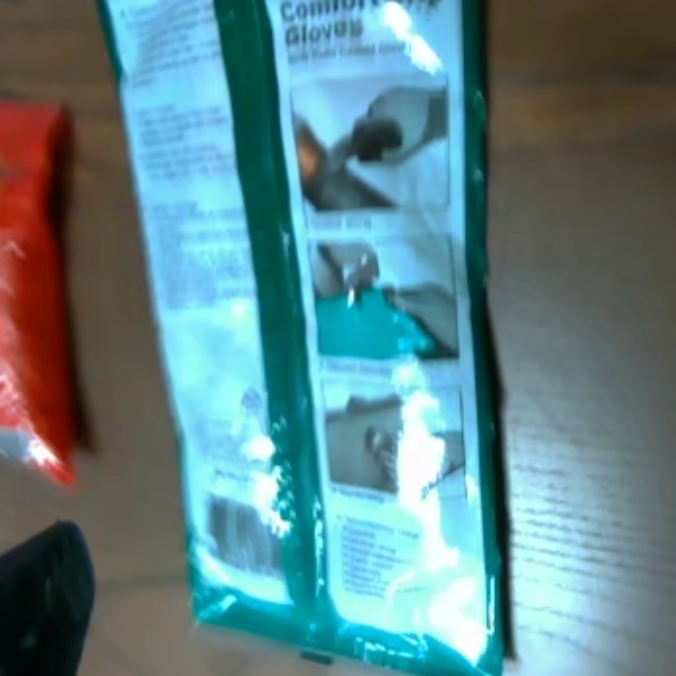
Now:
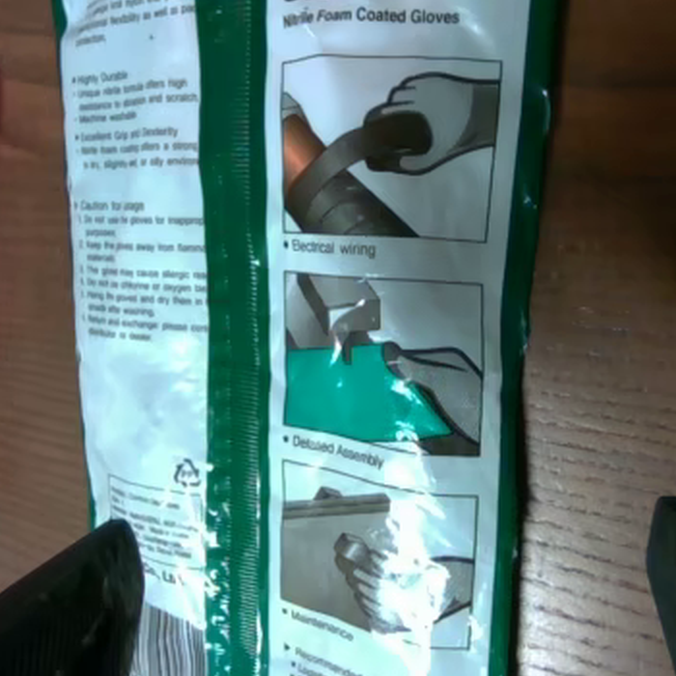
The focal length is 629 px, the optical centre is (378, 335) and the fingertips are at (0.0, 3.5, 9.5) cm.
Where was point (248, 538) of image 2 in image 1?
[302, 441]
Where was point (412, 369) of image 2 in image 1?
[405, 305]
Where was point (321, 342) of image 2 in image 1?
[339, 292]
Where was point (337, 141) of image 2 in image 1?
[335, 144]
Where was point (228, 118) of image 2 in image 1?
[255, 133]
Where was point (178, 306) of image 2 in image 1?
[231, 274]
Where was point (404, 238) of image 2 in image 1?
[390, 210]
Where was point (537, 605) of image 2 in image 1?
[515, 465]
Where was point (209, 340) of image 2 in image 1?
[257, 299]
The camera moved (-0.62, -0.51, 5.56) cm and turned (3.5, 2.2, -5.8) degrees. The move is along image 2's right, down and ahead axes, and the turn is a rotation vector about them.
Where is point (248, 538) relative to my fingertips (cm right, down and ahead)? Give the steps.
In image 1: (302, 441)
Lens distortion: small
Without the rotation = (302, 441) rotated by (-3.5, -2.2, 5.8) degrees = (264, 472)
Disparity in y = 472 - 538 = -66 px
Pixels from centre = 472 - 335 = 137 px
Depth = (focal length · move down - pixels from centre · move ahead) / disparity = (629 · (-0.51) - 137 · 5.56) / (-66) = (-320.79 - 761.72) / (-66) = -1082.51 / (-66) = 16.4 cm
Right of the camera = (x - centre x) · depth / focal length = (248 - 378) · 16.4 / 629 = -3.4 cm
Down from the camera = (y - centre y) · depth / focal length = (538 - 335) · 16.4 / 629 = 5.3 cm
Offset = (right, down, depth) - fingertips = (-3.4, 5.3, 16.4) - (0.0, 3.5, 9.5) = (-3.4, 1.8, 6.9) cm
Is that point where the fingertips would close? no
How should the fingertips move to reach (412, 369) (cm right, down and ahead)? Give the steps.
In image 1: (405, 305)
Lens distortion: small
Without the rotation = (405, 305) rotated by (-3.5, -2.2, 5.8) degrees = (382, 345)
Disparity in x = 382 - 412 = -30 px
Pixels from centre = 382 - 378 = 4 px
Depth = (focal length · move right - pixels from centre · move ahead) / disparity = (629 · (-0.62) - 4 · 5.56) / (-30) = (-389.98 - 22.24) / (-30) = -412.22 / (-30) = 13.7 cm
Right of the camera = (x - centre x) · depth / focal length = (412 - 378) · 13.7 / 629 = 0.7 cm
Down from the camera = (y - centre y) · depth / focal length = (369 - 335) · 13.7 / 629 = 0.7 cm
Offset = (right, down, depth) - fingertips = (0.7, 0.7, 13.7) - (0.0, 3.5, 9.5) = (0.7, -2.8, 4.2) cm
Is that point where the fingertips would close? no
